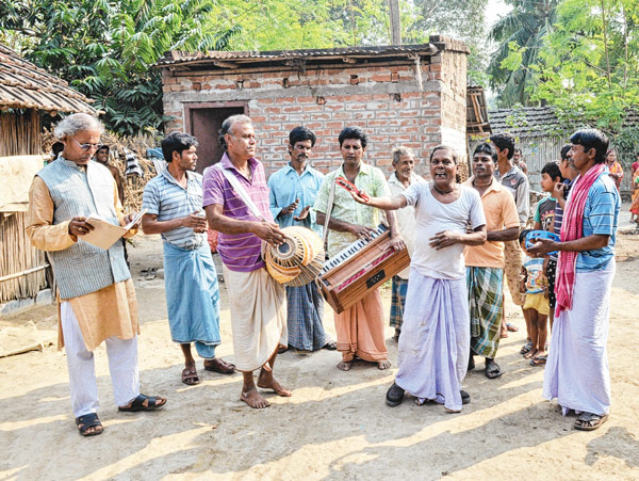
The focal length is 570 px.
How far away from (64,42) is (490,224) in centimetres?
881

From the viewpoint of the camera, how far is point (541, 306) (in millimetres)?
5113

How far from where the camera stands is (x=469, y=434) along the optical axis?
379cm

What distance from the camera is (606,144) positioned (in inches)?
149

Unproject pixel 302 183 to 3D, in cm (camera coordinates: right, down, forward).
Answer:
(-16, -56, 571)

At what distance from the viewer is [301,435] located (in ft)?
12.7

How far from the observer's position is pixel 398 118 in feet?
27.7

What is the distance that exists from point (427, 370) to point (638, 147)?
20.6 metres

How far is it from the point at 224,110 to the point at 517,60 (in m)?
14.0

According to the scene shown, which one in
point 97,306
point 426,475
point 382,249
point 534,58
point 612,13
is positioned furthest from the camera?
point 534,58

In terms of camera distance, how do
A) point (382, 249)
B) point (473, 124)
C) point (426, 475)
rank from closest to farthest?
point (426, 475), point (382, 249), point (473, 124)

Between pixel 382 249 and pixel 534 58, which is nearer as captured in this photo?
pixel 382 249

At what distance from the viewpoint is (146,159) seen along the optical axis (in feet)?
38.6

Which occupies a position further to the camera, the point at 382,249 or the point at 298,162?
the point at 298,162

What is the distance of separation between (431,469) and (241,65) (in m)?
6.97

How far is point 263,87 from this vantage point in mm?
8758

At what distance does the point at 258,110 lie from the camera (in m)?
8.80

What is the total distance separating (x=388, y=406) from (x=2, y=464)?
260 centimetres

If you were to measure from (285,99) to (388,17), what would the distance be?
61.2 feet

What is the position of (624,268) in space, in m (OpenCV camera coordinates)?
(5.12, 0.47, 9.64)

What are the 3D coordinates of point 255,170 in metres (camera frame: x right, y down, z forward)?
(-0.49, -0.53, 4.36)

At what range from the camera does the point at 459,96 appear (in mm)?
10336
